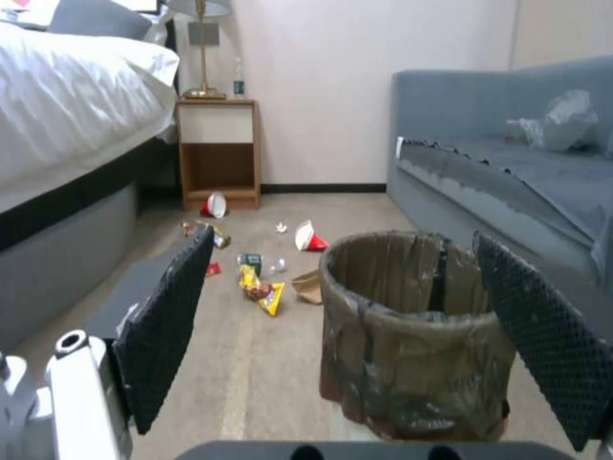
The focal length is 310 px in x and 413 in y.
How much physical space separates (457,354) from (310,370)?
0.395 meters

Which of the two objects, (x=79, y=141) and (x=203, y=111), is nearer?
(x=79, y=141)

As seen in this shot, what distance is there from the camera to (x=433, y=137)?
1.754 meters

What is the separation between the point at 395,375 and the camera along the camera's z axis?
0.336m

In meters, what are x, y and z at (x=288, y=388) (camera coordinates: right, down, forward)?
(-0.035, 0.232, 0.626)

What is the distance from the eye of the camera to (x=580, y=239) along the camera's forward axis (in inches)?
23.43

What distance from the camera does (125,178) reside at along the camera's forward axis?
1.148 metres

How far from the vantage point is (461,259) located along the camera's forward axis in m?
0.482

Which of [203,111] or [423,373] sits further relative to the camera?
[203,111]

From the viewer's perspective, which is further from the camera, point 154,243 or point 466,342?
point 154,243

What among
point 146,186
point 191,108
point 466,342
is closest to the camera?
point 466,342

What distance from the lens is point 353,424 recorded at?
389 millimetres

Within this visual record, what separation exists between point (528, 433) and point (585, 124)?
968mm

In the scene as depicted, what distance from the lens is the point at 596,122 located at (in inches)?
42.66

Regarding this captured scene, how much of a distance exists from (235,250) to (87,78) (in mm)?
602

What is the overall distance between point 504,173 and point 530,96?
972 millimetres

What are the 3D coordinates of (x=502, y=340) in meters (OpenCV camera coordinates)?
(0.213, 0.087, 0.337)

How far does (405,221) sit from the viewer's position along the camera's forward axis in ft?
5.050

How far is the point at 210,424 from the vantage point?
550 millimetres

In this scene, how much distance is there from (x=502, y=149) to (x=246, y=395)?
116.3 cm

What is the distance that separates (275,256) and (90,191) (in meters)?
0.601

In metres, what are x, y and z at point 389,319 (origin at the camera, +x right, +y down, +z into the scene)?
(0.086, 0.066, 0.319)

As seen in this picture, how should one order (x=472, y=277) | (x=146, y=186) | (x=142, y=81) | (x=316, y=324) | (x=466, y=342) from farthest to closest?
(x=146, y=186) → (x=142, y=81) → (x=316, y=324) → (x=472, y=277) → (x=466, y=342)
